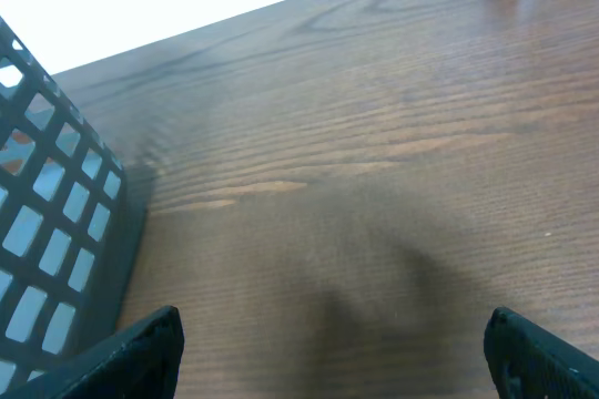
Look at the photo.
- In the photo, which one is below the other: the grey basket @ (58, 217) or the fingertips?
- the fingertips
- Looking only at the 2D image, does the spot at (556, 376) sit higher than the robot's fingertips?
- no
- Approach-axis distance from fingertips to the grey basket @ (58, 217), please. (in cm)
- roughly 11cm
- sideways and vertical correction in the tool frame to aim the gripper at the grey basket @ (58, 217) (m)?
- 0.16m to the left, then 0.03m down
